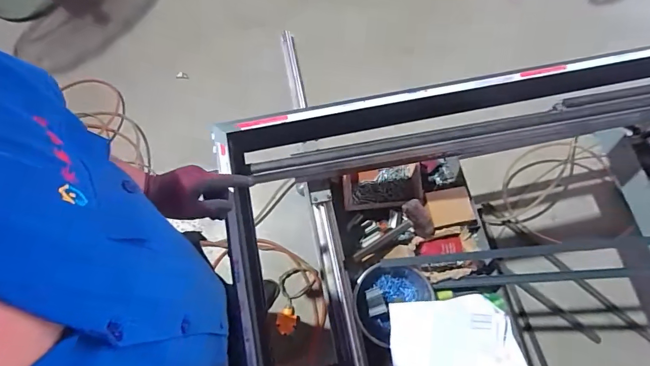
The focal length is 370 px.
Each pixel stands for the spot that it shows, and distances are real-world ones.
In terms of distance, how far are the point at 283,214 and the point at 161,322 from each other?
1390 mm

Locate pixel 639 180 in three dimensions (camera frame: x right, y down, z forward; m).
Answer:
(1.085, -0.007, 1.281)

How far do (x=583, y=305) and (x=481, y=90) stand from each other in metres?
1.35

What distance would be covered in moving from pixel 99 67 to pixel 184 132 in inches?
21.94

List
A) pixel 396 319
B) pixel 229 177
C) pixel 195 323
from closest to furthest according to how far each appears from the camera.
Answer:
pixel 195 323 < pixel 229 177 < pixel 396 319

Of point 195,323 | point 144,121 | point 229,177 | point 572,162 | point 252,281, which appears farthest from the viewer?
point 144,121

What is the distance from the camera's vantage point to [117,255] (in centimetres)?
29.9

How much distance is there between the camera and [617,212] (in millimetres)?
1666

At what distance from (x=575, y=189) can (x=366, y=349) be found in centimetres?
148.4

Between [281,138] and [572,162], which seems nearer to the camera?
[281,138]

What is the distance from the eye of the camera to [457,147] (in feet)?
2.94

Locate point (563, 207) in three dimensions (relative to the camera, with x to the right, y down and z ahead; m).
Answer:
(1.150, 0.116, 1.786)

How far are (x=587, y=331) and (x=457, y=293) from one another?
92.8 centimetres

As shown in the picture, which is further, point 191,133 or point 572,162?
point 191,133

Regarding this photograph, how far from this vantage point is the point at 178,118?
2.21 metres

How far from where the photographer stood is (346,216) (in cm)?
112.0

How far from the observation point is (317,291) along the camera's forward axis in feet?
5.35

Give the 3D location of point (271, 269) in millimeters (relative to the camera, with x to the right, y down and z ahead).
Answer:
(-237, 382, 1639)

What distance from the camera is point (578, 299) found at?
1.63m

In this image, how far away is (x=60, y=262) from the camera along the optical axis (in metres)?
0.25

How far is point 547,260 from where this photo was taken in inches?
63.05

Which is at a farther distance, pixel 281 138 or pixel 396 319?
pixel 396 319

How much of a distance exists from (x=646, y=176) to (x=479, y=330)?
85.2 centimetres
